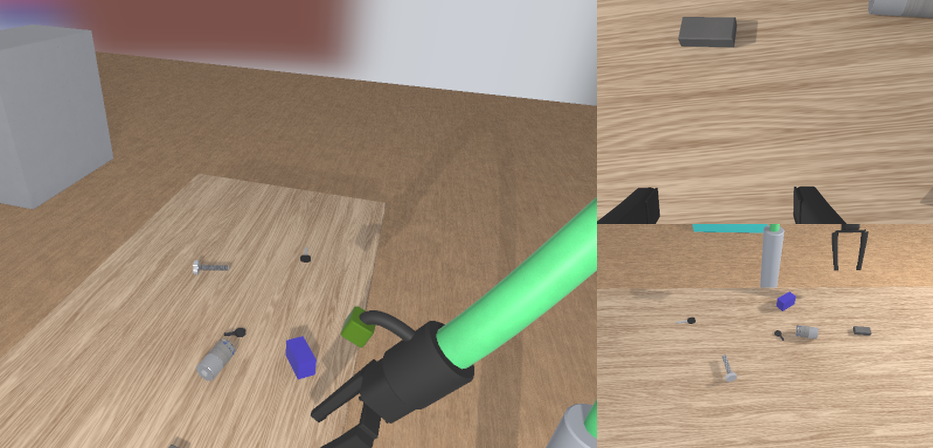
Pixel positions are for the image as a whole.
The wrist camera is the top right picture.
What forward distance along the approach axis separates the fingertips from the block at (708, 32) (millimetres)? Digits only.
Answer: 166
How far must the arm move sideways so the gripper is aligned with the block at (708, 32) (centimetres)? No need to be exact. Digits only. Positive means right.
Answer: -3
